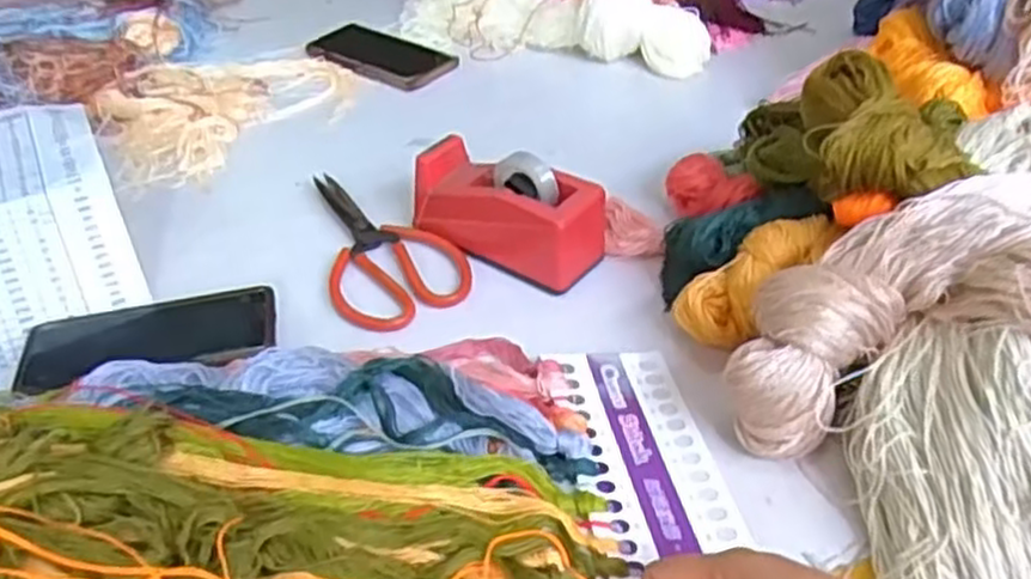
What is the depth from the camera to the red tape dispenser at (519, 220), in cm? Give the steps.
Edge pixels: (414, 178), (605, 247)
Real span parallel to the image plane ~ 15.3 cm
Span in pixels = sqrt((605 - 414)**2 + (247 - 178)**2) = 203 px
Focal length ~ 870 px
Distance = focal length * real span / span in pixels = 870 * 15.3 / 203 = 65.6 cm
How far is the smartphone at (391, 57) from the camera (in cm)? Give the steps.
Edge pixels: (306, 46), (458, 62)
Real span parallel to the image plane ~ 16.5 cm
Span in pixels = sqrt((458 - 306)**2 + (62 - 46)**2) = 153 px
Distance = focal length * real span / span in pixels = 870 * 16.5 / 153 = 93.8 cm
